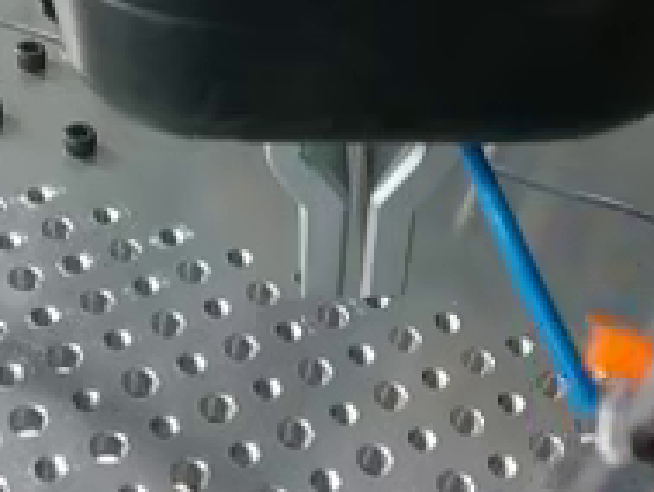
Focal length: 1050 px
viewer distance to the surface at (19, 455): 0.238 metres
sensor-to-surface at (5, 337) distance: 0.259 metres
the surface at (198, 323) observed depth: 0.273 metres
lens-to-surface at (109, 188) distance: 0.302 metres
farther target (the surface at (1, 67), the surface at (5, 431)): the surface at (1, 67)
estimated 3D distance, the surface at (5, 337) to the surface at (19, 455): 0.034 metres
